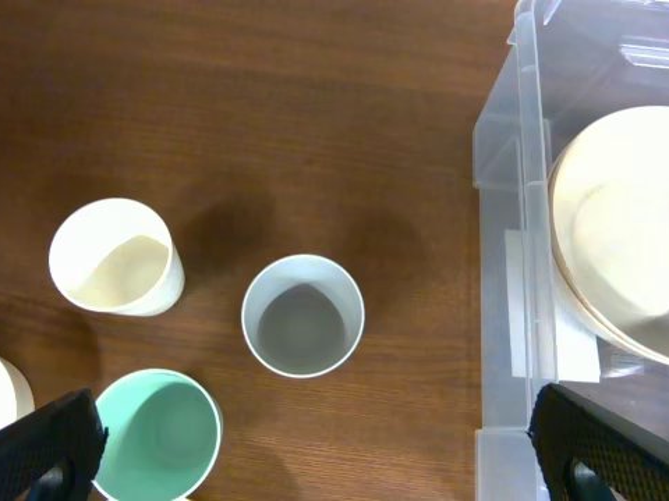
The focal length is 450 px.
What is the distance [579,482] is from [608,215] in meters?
0.38

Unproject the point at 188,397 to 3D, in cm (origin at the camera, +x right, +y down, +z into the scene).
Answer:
(-10.9, 11.0, 33.6)

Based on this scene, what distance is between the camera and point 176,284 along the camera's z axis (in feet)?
1.09

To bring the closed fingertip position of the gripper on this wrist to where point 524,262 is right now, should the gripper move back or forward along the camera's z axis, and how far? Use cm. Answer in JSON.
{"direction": "forward", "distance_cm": 17.1}

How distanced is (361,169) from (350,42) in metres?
0.14

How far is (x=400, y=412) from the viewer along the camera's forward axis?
35.0 cm

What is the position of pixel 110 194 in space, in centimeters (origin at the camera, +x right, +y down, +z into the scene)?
(-19.5, -4.9, 38.9)

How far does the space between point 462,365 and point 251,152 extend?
10.16 inches

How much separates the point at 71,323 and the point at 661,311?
0.48 metres

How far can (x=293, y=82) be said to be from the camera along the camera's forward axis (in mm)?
437

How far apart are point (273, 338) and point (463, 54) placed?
33.9cm

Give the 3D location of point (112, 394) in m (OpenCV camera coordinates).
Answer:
(-0.134, 0.087, 0.268)

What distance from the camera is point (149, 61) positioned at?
0.43 m

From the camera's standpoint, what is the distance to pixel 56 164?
0.39 metres

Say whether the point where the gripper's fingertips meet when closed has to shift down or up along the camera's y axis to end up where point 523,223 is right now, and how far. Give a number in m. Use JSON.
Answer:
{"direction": "up", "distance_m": 0.050}

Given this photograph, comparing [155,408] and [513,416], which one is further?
[513,416]

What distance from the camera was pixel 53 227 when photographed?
1.234ft

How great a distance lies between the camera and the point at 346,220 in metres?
0.40

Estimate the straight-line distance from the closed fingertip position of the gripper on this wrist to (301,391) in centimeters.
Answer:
26.7

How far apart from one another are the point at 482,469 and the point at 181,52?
1.498 ft

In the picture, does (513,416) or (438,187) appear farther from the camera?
(438,187)

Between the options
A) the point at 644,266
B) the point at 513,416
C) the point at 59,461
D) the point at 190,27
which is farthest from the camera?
the point at 190,27

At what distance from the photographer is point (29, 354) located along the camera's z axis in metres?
0.34

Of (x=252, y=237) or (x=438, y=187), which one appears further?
(x=438, y=187)

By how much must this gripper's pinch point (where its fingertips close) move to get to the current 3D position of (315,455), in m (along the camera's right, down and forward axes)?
(-0.011, 0.120, 0.241)

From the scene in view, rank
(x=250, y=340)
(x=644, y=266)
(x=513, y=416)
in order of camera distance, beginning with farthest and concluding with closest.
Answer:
1. (x=644, y=266)
2. (x=513, y=416)
3. (x=250, y=340)

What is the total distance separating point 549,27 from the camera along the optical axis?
0.33 m
